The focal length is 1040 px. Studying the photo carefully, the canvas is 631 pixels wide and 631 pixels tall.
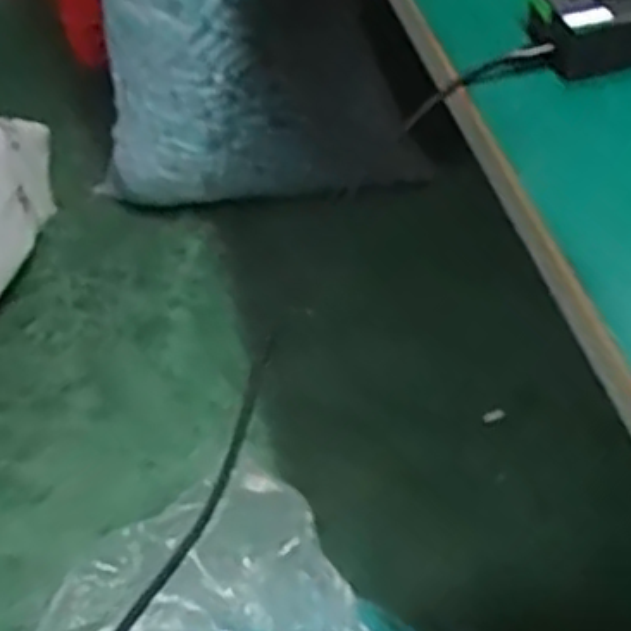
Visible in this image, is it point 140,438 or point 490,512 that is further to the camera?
point 140,438

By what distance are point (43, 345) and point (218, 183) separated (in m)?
0.341

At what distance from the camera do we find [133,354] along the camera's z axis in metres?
1.462

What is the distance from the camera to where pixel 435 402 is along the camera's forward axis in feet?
4.303

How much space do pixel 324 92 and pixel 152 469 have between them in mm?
605

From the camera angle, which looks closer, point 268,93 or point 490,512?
point 490,512

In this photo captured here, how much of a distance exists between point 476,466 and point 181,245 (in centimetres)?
58.4

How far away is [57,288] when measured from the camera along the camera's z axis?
4.976 ft

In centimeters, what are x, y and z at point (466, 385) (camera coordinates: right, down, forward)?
(19.4, 9.0, 132.0)

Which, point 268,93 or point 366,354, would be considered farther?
point 268,93

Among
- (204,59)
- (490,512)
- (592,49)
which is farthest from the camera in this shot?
(204,59)

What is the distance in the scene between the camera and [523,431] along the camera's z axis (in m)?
1.292

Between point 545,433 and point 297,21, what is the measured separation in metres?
0.641

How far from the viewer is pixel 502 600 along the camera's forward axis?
3.885 feet

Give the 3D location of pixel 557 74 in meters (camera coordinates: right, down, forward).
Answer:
(0.139, -0.138, 0.590)

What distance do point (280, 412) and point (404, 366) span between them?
0.565 feet

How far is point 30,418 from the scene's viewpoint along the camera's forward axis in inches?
56.64

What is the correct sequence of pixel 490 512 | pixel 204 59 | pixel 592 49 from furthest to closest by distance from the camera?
pixel 204 59 → pixel 490 512 → pixel 592 49

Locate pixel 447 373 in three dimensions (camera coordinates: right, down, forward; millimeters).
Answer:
(170, 74, 1327)

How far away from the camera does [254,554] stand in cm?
71.7

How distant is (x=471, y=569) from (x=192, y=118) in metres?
0.719

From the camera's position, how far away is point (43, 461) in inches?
53.86

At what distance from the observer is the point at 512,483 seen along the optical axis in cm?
126.2
